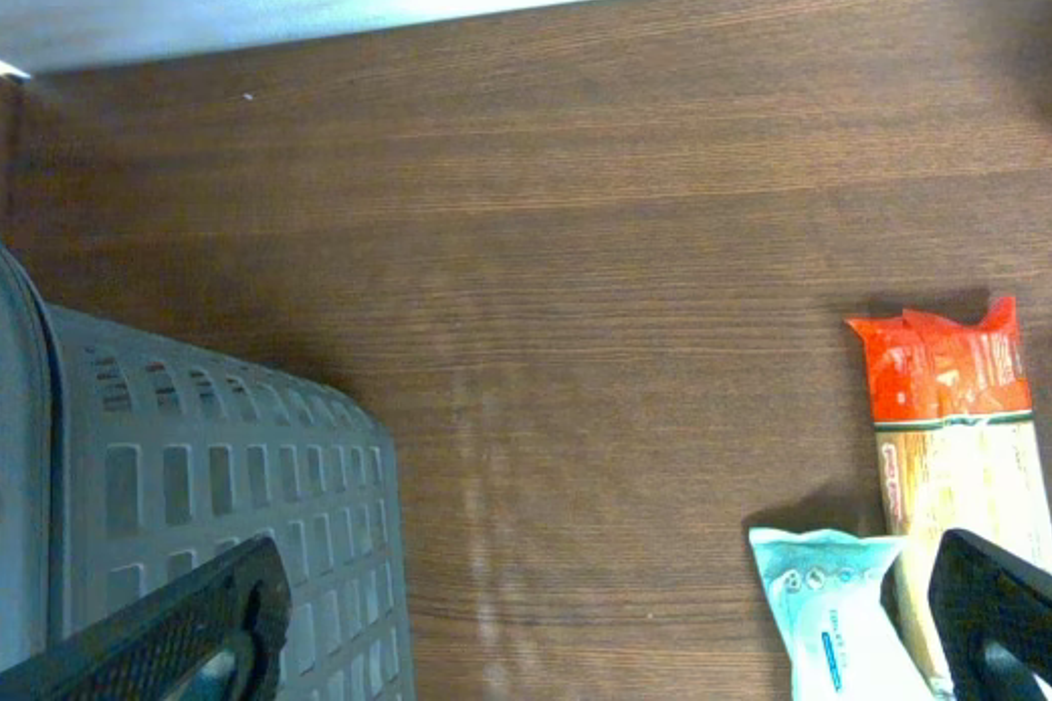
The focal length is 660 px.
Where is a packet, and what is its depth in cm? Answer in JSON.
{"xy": [945, 368], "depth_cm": 35.1}
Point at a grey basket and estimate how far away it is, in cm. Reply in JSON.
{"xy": [215, 451], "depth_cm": 25.6}
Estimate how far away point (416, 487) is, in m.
0.44
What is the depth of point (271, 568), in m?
0.09
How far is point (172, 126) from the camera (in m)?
0.51
